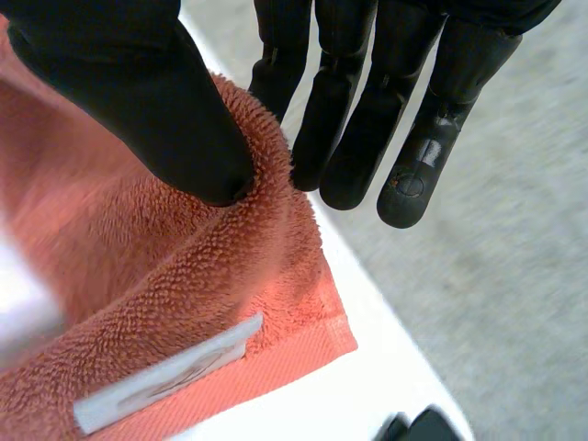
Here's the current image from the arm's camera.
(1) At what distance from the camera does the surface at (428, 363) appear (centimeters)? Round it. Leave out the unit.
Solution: 63
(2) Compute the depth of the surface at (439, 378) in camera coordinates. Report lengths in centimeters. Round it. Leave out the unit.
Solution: 62
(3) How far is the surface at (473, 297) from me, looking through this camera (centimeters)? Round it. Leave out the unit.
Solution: 58
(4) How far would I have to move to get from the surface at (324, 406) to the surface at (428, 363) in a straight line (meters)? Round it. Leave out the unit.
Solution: 0.34
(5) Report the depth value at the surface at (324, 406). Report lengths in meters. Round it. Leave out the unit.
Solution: 0.37
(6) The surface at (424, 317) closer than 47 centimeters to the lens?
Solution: Nope
